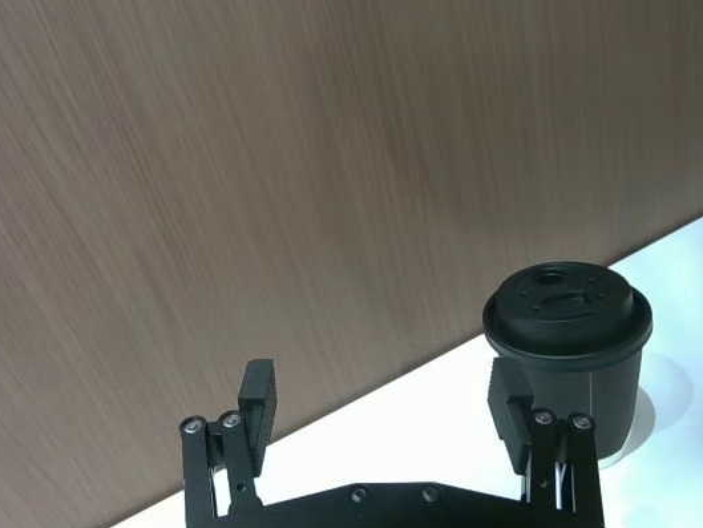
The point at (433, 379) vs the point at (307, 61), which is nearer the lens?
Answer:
The point at (307, 61) sits closer.
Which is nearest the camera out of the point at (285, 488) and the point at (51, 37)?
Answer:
That's the point at (51, 37).
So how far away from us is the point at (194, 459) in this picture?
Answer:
Roughly 0.145 metres.
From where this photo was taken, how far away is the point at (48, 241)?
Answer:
0.310 metres from the camera.
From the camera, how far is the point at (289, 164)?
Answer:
It's roughly 0.353 metres from the lens.
